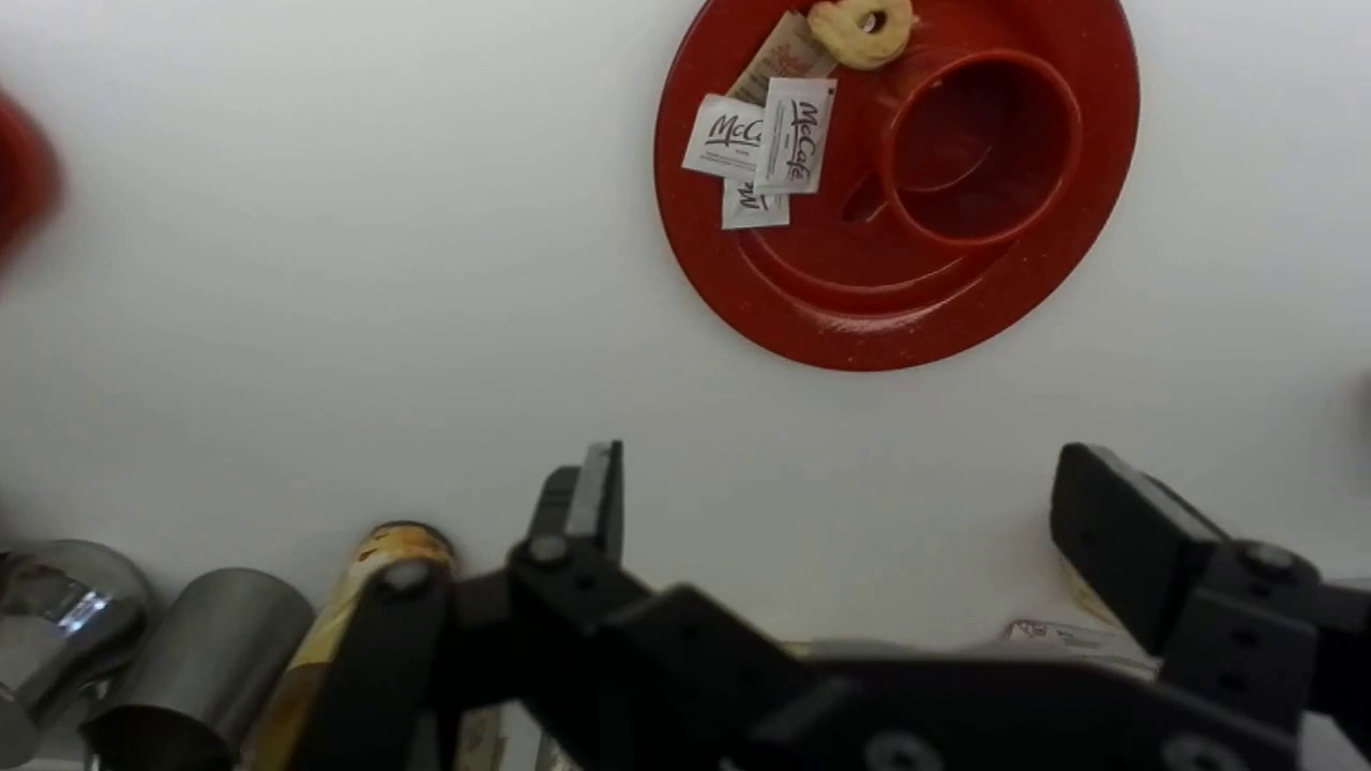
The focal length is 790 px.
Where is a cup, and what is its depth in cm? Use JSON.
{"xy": [973, 108], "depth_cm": 43.8}
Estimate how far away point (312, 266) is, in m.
0.493
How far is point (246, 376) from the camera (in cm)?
53.2
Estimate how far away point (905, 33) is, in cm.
41.2
